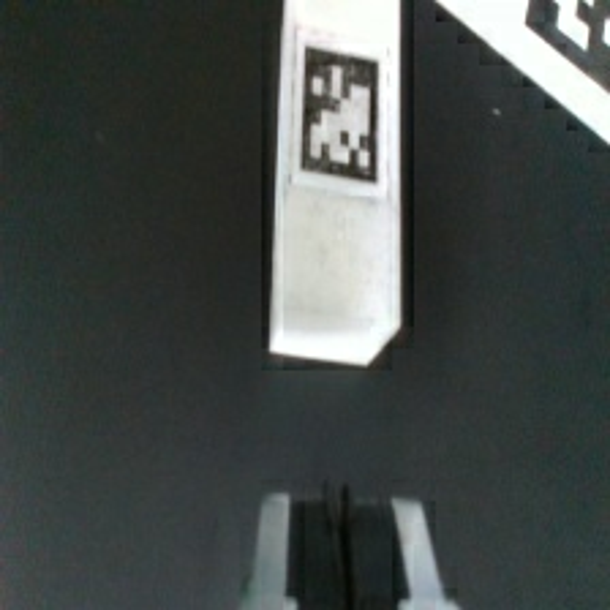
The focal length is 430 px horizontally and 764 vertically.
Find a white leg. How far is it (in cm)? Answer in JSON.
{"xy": [341, 219], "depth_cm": 10.7}
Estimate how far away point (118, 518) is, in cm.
11.6
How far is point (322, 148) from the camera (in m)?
0.109
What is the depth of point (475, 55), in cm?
15.4
